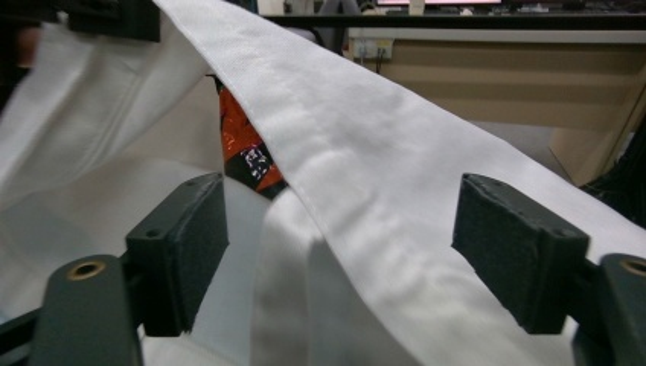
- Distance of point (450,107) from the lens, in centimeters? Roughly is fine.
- Looks like 155cm.
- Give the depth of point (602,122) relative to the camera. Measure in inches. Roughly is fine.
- The depth is 57in.
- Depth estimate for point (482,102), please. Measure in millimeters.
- I'd estimate 1511mm.
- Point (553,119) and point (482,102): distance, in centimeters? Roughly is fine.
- They're about 32cm apart.
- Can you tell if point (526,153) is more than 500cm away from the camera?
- No
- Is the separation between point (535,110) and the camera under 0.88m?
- No
